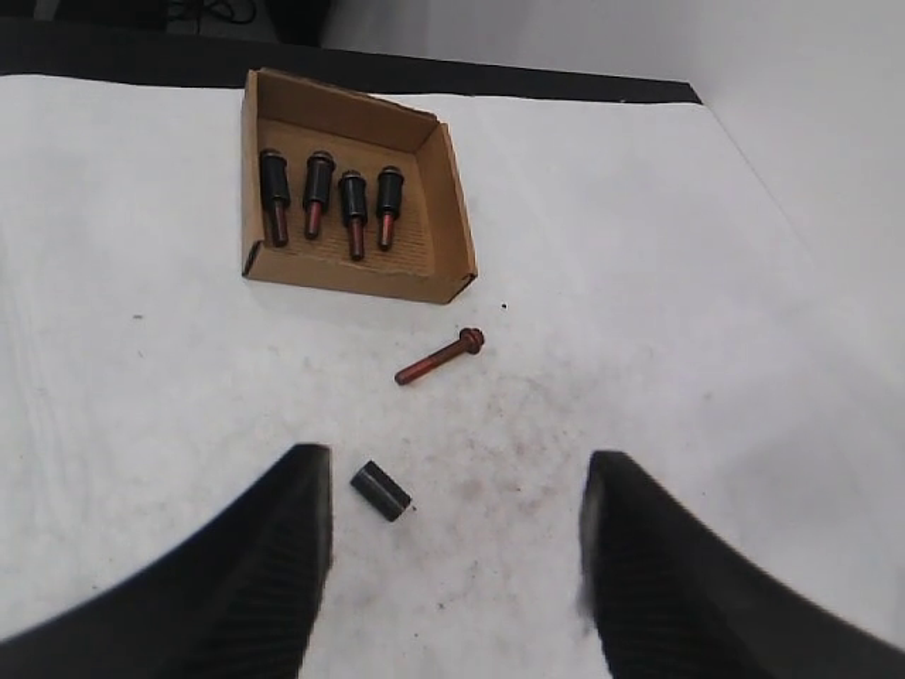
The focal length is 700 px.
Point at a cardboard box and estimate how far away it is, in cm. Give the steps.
Pixel: (297, 116)
Edge pixels: (243, 172), (463, 201)
Size in pixels = sqrt((463 - 243)^2 + (201 - 172)^2) = 222 px
Actual size: about 15.7 cm
Distance from the camera = focal length * actual size / size in pixels = 700 * 15.7 / 222 = 49.5 cm
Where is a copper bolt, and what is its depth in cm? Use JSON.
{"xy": [470, 343], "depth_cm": 48.6}
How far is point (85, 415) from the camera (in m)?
0.362
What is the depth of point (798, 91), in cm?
78.8
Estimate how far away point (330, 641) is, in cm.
35.8
